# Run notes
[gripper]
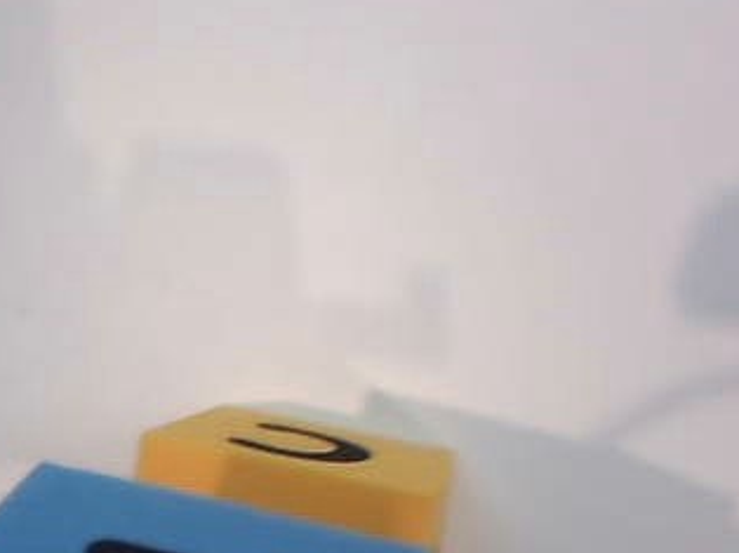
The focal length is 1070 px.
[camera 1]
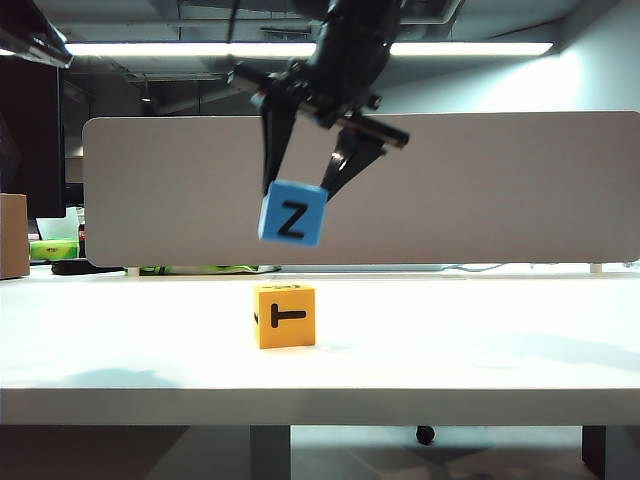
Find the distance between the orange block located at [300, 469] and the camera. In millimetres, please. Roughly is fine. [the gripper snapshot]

172

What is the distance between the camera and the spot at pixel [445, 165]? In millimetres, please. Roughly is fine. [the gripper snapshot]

216

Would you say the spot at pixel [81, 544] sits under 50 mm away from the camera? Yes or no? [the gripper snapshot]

No.

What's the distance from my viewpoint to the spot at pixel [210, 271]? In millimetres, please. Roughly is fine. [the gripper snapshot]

223

